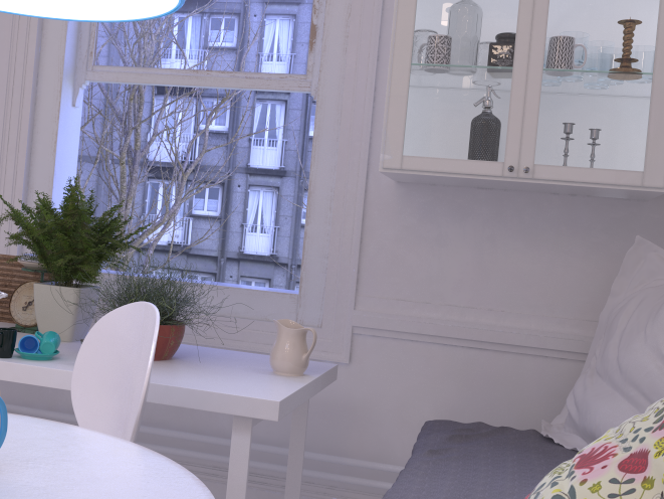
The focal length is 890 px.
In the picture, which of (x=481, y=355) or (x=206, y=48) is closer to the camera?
(x=481, y=355)

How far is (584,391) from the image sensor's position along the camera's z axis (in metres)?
2.65

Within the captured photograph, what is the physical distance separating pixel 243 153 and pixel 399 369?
12.7 ft

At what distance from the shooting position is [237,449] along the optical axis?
2208 millimetres

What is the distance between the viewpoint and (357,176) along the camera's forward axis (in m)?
3.13

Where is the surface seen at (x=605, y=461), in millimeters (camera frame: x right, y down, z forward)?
(355, 276, 1191)

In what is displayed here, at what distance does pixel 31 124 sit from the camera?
11.2 ft

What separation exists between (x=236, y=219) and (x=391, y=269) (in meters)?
3.73

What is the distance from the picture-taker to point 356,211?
3133mm

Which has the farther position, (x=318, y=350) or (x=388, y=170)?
(x=318, y=350)

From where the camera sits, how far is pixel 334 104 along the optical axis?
3.20 meters

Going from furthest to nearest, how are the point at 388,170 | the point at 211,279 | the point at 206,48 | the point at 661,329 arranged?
the point at 211,279, the point at 206,48, the point at 388,170, the point at 661,329

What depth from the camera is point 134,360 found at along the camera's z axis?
6.43 ft

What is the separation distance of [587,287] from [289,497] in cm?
119

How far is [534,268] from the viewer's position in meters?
3.02

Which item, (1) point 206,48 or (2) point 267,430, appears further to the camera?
(1) point 206,48

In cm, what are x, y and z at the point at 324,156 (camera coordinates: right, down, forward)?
(-3, -33, 320)

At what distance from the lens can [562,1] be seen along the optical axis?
103 inches

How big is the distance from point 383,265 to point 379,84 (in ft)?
2.08

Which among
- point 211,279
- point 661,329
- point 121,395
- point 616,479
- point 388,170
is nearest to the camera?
point 616,479

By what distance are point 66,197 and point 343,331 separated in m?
1.08

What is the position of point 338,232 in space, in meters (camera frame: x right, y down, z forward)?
(0.02, -0.06, 3.15)

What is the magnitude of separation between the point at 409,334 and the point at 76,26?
1.78 metres
